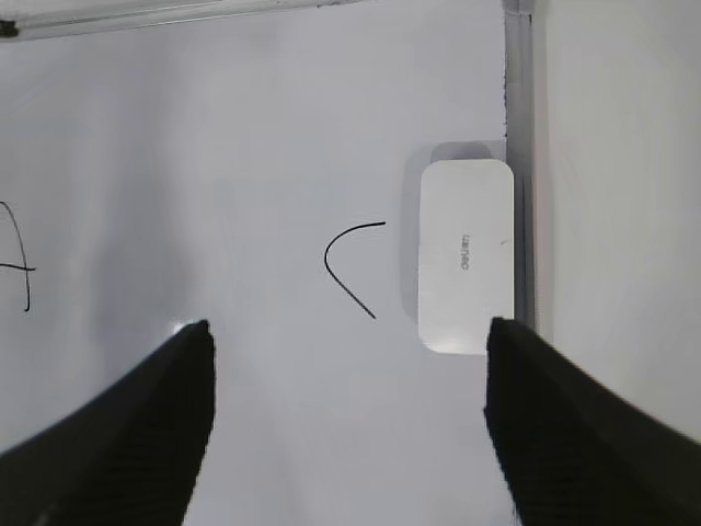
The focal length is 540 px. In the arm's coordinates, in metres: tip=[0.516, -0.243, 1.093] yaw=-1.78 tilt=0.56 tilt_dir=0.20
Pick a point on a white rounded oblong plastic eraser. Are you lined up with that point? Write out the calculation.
White rounded oblong plastic eraser: at (466, 232)
Where the gripper would land: (431, 311)
Gap right in the image: about 0.024 m
Gap up in the image: about 0.052 m
Image right, in the arm's axes = (cos(yaw), sin(yaw)) = (cos(-1.78), sin(-1.78)) = (-0.208, -0.978)
Image up, in the arm's axes = (-sin(yaw), cos(yaw)) = (0.978, -0.208)
Move = gap right * image right + gap up * image up = 0.024 * (-0.208, -0.978) + 0.052 * (0.978, -0.208) = (0.046, -0.034) m
Target = tip + move = (0.516, -0.243) + (0.046, -0.034) = (0.562, -0.277) m
Distance to move = sqrt(0.046^2 + (-0.034)^2) = 0.057 m
Lined up (within 0.02 m)? 0.057 >= 0.02, so no
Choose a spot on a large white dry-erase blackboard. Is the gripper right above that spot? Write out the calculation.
Large white dry-erase blackboard: at (186, 163)
Where the gripper would land: (431, 311)
Gap right in the image: about -0.202 m
Gap up in the image: about 0.121 m
Image right, in the arm's axes = (cos(yaw), sin(yaw)) = (cos(-1.78), sin(-1.78)) = (-0.208, -0.978)
Image up, in the arm's axes = (-sin(yaw), cos(yaw)) = (0.978, -0.208)
Move = gap right * image right + gap up * image up = -0.202 * (-0.208, -0.978) + 0.121 * (0.978, -0.208) = (0.160, 0.172) m
Target = tip + move = (0.516, -0.243) + (0.160, 0.172) = (0.676, -0.071) m
Distance to move = sqrt(0.160^2 + 0.172^2) = 0.235 m
Lined up (within 0.02 m)? 0.235 >= 0.02, so no
